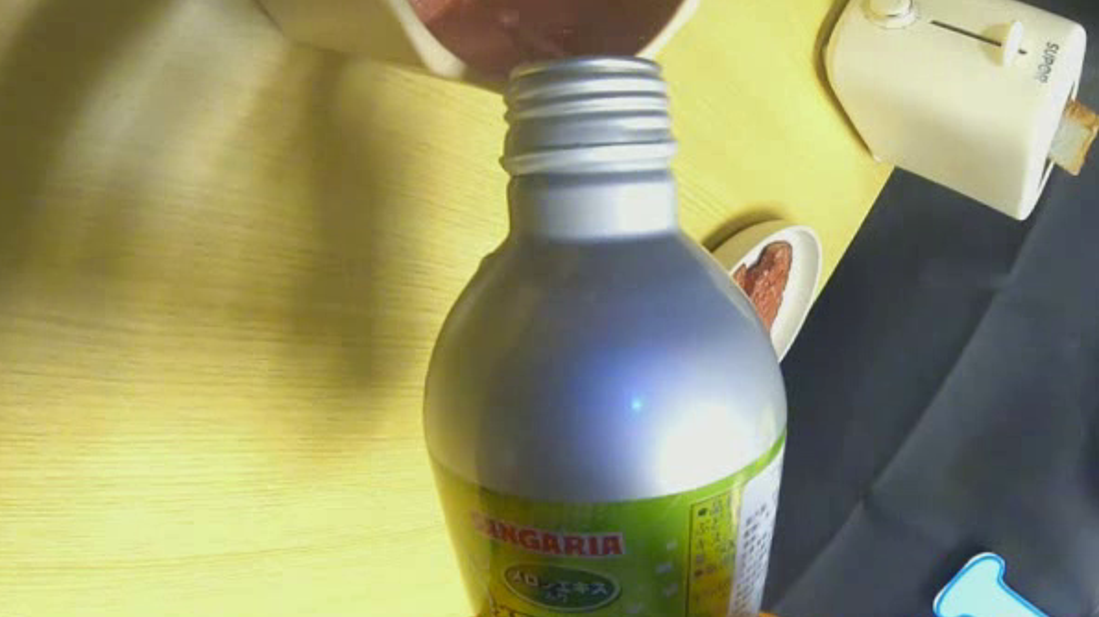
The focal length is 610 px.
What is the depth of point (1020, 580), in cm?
55.0
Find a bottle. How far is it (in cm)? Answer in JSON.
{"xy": [603, 368], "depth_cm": 8.1}
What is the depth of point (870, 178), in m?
0.53
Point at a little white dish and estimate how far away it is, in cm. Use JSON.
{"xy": [750, 239], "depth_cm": 41.0}
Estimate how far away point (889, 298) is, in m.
0.65
